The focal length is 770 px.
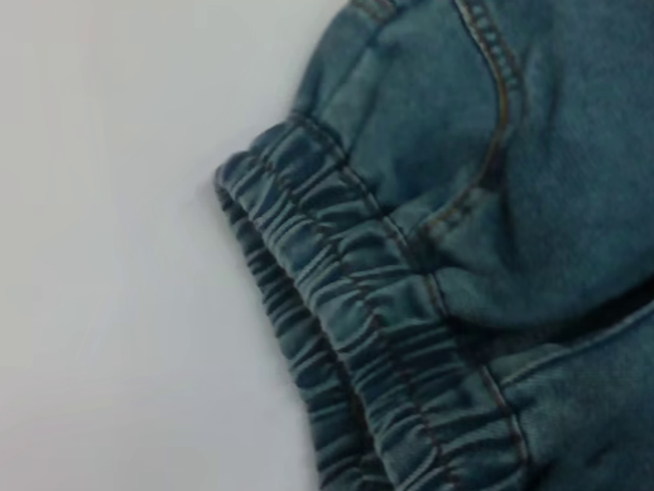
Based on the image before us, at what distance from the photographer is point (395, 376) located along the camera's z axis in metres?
0.244

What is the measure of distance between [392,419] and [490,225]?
7.2cm

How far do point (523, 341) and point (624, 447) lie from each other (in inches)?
1.70

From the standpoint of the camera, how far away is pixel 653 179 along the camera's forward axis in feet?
0.827

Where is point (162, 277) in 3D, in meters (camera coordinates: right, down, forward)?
(-0.059, 0.011, 0.277)

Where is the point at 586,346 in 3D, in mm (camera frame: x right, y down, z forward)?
(81, 32, 239)

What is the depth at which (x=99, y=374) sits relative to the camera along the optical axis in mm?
270

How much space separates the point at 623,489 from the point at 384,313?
0.089 m

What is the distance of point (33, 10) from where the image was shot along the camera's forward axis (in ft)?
1.048

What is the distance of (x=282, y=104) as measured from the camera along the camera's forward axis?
28.7 cm

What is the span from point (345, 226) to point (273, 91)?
0.208ft

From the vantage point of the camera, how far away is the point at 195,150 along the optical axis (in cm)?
28.8

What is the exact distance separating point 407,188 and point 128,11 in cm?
13.6

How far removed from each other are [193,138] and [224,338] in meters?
0.077

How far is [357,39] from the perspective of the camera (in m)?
0.283

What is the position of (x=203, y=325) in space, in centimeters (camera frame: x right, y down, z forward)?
(-4.3, 2.8, 26.9)

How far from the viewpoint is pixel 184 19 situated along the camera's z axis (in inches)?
12.04

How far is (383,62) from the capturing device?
0.916 ft
